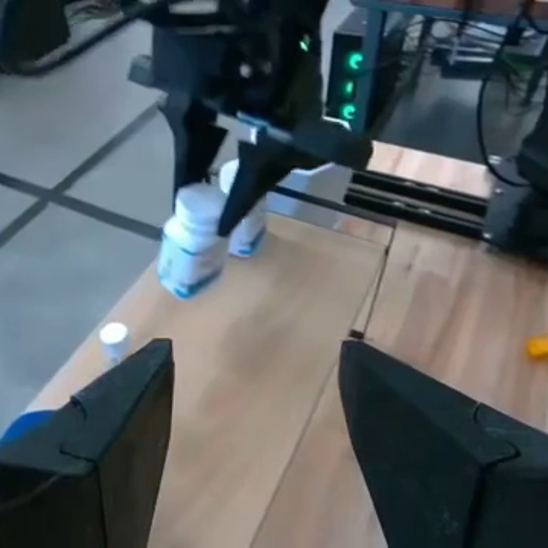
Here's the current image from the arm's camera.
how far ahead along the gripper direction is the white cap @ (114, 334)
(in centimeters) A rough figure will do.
21

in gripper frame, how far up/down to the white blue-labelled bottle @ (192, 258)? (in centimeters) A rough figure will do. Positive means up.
-7

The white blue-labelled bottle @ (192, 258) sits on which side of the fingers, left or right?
left

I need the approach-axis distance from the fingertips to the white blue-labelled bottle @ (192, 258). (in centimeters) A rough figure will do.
29

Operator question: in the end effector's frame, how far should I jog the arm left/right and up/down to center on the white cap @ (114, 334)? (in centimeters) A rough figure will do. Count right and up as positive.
-8, -10

